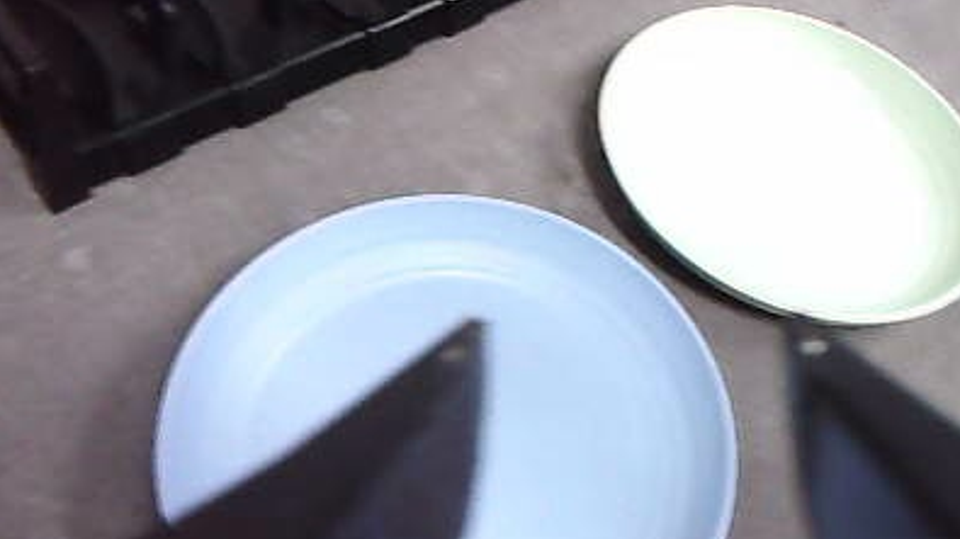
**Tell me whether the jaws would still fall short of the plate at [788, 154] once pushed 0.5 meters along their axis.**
No

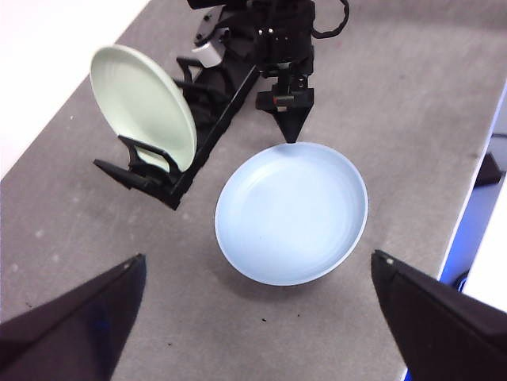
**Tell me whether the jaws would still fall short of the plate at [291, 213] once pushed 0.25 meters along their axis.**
Yes

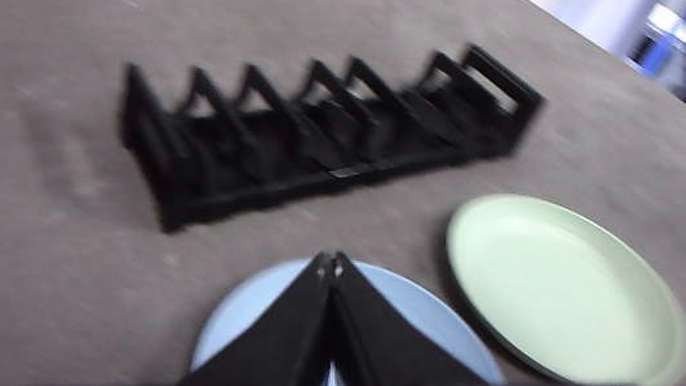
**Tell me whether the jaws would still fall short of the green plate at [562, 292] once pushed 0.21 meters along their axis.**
Yes

